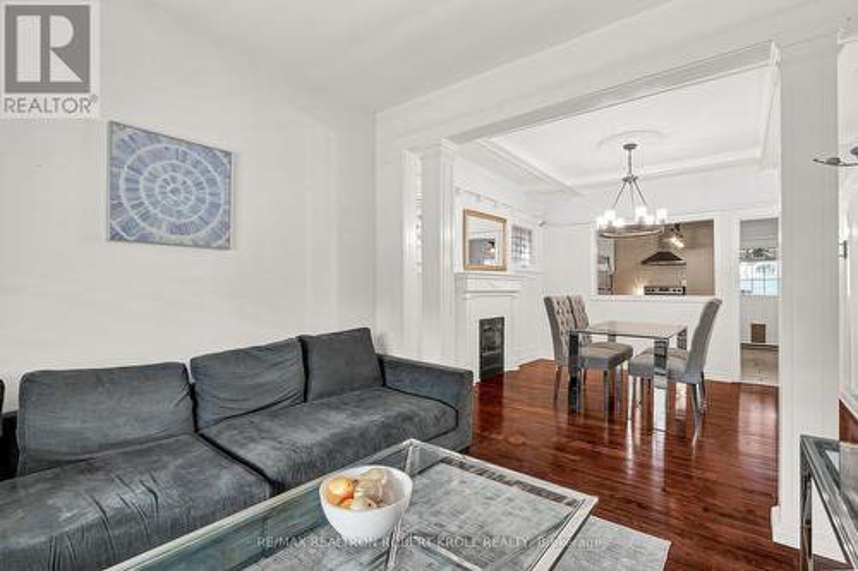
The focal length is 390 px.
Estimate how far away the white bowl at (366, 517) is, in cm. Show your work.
Opposite edges: (318, 494), (412, 494)
Physical size ≈ 26.7 cm
Size in pixels = 412 - 318 = 94 px
Depth = focal length · physical size / size in pixels = 390 · 26.7 / 94 = 110.8 cm
